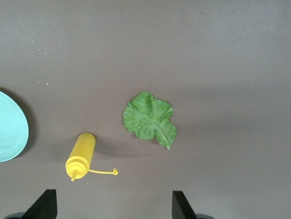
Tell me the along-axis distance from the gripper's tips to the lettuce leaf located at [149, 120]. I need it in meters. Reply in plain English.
The remaining forward travel before the fingers are even with the lettuce leaf located at [149, 120] is 0.338 meters.
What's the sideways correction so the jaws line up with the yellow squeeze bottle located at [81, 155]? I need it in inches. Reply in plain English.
The arm's lateral step to align the jaws with the yellow squeeze bottle located at [81, 155] is 3.3 inches to the left.
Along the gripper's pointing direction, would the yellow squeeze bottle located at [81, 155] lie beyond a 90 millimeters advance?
yep
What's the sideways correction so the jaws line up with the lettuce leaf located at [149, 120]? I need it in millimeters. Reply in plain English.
Lining my fingers up with the lettuce leaf located at [149, 120] takes a sideways move of 63 millimeters to the right.
